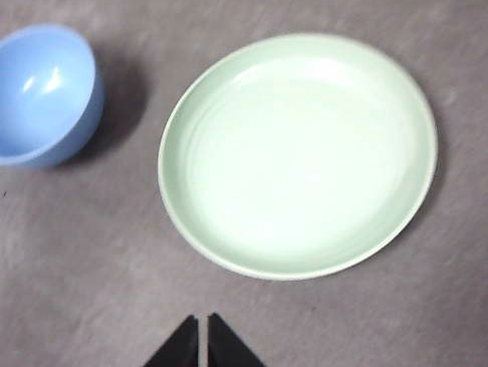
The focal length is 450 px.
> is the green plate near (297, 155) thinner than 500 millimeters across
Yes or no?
Yes.
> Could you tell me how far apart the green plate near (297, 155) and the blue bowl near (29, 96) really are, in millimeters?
Approx. 260 millimeters.
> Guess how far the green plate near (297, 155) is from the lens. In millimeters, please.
Approx. 354 millimeters.
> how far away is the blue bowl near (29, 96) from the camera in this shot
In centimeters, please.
Approx. 43.3 centimeters.
